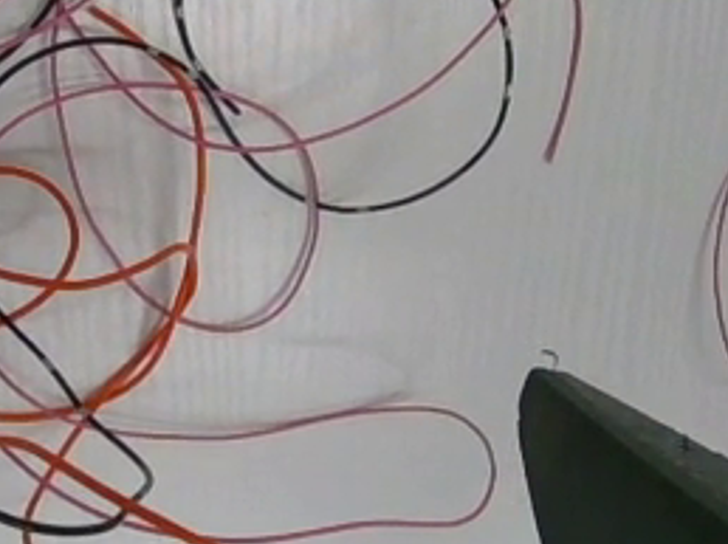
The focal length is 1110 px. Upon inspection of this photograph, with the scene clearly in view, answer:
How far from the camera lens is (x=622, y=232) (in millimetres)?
315

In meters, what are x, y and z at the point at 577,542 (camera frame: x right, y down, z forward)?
(0.024, 0.032, 0.134)

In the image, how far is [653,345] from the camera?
0.33 m

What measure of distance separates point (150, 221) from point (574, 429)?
0.470 feet

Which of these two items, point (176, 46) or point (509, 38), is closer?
point (176, 46)

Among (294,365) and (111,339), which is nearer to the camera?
(111,339)

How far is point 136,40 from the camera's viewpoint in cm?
23.9

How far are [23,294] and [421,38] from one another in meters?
0.11

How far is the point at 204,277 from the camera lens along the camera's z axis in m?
0.27

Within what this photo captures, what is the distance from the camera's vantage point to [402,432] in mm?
305

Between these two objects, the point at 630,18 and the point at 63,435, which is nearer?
the point at 63,435

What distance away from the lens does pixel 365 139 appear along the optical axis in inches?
10.71

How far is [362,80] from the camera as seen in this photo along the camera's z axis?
10.50 inches

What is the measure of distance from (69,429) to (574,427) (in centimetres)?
15.9

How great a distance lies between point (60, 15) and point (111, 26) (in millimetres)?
12

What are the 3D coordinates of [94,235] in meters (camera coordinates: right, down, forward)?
(-0.062, -0.008, 0.249)

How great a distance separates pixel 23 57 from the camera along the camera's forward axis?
230mm

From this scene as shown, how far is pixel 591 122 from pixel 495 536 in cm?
12.2

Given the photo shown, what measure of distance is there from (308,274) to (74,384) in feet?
0.21

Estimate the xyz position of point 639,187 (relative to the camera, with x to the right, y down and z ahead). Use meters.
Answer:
(0.073, -0.023, 0.313)

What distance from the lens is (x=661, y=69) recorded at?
0.997 ft
